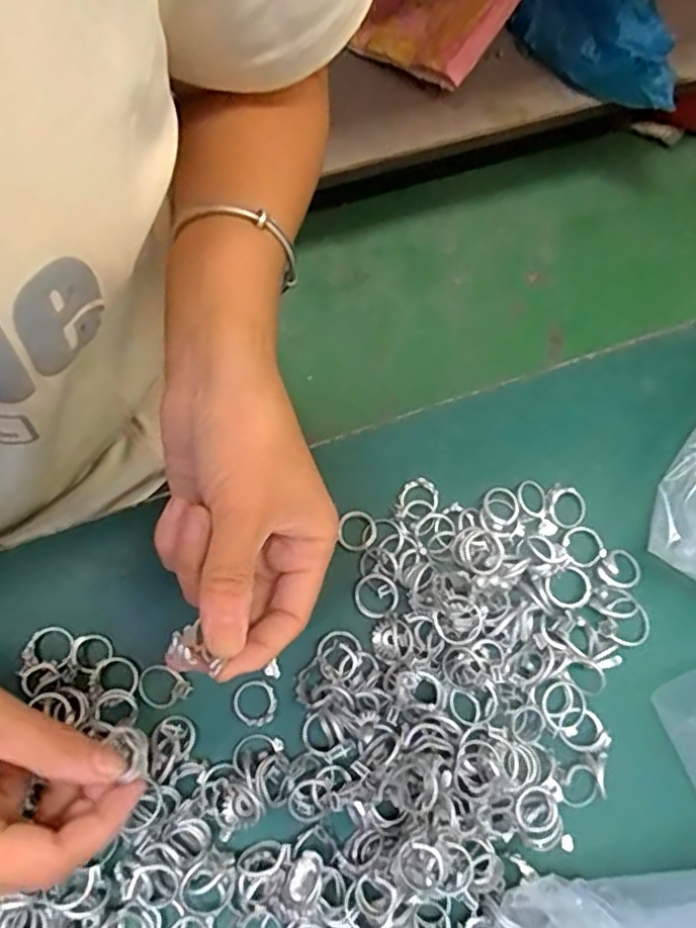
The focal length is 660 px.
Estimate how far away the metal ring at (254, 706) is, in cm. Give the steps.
Endpoints: (255, 679), (255, 727)
Physical size ≈ 2.3 cm
Size in the image = 727 - 679 = 48 px
Depth = focal length * physical size / size in the image = 660 * 2.3 / 48 = 31.6 cm
